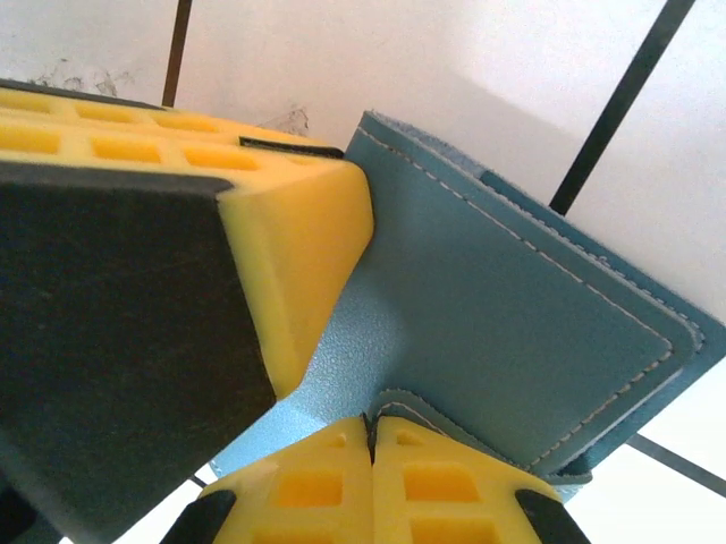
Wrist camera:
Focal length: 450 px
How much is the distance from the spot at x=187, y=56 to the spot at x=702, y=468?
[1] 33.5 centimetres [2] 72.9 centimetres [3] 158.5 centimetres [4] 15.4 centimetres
4
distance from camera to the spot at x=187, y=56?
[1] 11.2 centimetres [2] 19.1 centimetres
1
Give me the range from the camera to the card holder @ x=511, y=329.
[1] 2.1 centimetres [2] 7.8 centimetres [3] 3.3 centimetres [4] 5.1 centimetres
2
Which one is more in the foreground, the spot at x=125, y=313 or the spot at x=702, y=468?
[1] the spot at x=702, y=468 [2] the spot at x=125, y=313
2
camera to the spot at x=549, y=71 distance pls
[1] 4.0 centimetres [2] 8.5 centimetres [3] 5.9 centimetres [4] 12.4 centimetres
2
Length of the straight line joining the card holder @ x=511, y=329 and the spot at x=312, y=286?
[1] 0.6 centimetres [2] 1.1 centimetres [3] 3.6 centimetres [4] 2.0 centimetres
3
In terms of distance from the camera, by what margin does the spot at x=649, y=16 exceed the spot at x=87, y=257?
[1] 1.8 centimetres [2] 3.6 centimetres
2
